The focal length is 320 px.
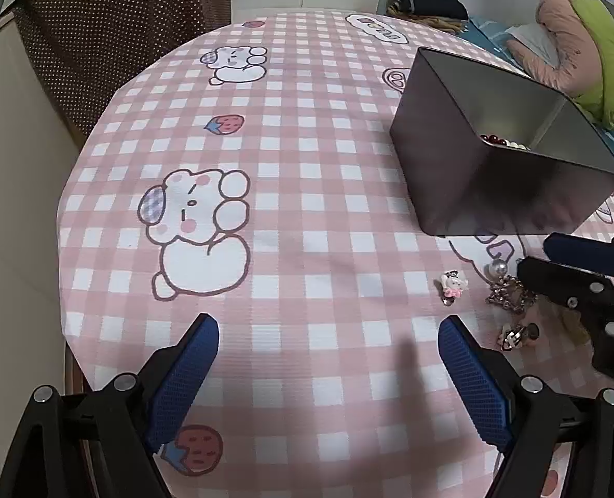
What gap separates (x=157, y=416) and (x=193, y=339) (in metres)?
0.033

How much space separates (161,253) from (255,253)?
4.8 cm

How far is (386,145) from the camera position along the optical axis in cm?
20.2

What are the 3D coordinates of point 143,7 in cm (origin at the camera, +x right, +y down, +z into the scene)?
(-36.4, -50.6, 46.6)

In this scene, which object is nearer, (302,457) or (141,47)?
(302,457)

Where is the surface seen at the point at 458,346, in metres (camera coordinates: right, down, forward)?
(0.050, 0.033, 0.095)

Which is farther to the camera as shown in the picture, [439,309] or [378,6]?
[378,6]

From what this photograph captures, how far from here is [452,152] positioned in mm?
132

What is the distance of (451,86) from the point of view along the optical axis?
0.585ft

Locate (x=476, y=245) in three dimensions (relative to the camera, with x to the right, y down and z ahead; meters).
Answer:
(0.098, -0.001, 0.167)

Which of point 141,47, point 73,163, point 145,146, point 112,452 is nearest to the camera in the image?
point 112,452

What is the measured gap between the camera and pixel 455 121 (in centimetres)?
12.5

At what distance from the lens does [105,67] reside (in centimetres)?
57.5

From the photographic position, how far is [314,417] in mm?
115

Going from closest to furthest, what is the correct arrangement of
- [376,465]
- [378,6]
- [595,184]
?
[376,465] → [595,184] → [378,6]

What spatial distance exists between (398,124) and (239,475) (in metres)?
0.213

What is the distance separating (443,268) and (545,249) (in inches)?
2.83

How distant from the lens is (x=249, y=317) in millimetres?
136

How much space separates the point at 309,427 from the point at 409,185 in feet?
0.467

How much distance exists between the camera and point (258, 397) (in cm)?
11.8

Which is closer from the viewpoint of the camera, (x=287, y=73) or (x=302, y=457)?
(x=302, y=457)

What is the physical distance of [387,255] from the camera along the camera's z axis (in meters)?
0.158

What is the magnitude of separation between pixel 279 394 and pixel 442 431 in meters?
0.072
